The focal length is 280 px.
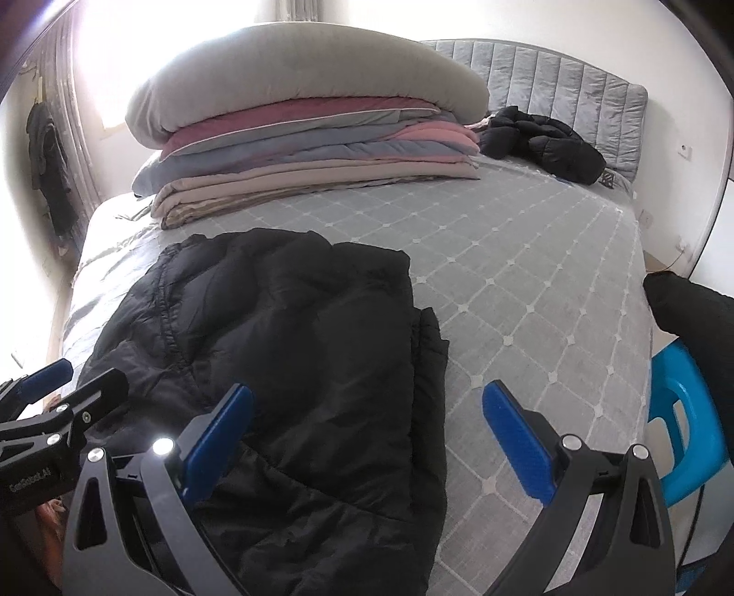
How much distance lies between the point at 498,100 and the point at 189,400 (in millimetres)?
1862

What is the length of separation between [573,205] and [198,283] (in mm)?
874

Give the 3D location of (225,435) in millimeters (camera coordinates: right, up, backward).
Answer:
(-51, -46, -84)

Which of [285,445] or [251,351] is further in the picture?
[251,351]

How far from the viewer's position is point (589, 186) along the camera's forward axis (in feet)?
2.624

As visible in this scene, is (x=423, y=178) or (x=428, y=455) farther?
(x=423, y=178)

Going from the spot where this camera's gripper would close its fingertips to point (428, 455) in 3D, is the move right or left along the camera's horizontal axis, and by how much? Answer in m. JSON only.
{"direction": "right", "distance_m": 0.038}

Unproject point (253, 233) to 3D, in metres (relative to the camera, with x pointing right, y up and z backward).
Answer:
(-0.110, 0.070, -0.249)

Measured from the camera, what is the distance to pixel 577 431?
208mm

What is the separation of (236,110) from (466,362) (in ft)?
2.174

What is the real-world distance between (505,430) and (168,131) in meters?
0.797

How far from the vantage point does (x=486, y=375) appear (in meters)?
0.269

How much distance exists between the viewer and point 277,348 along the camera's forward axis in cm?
16.4

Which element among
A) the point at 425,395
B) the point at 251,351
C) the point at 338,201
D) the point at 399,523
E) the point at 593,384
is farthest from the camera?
the point at 338,201

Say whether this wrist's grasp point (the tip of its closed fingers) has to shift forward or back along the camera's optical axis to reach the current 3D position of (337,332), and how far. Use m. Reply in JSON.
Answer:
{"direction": "forward", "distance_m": 0.053}

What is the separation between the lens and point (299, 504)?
0.114m

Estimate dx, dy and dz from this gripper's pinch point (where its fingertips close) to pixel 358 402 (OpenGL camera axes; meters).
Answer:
(-0.007, -0.017, -0.021)

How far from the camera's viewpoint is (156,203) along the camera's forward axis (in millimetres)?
511

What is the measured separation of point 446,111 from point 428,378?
709 mm

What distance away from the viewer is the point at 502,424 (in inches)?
3.70

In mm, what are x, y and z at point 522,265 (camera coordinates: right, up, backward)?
(247, 66, -402)

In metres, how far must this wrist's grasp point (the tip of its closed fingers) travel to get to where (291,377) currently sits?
0.052

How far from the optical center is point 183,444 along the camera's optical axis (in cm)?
6.7

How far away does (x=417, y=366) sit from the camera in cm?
22.3

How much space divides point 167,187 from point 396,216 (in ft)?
1.789

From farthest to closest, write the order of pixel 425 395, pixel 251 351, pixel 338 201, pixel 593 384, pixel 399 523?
pixel 338 201 → pixel 593 384 → pixel 425 395 → pixel 251 351 → pixel 399 523

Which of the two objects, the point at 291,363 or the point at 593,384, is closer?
the point at 291,363
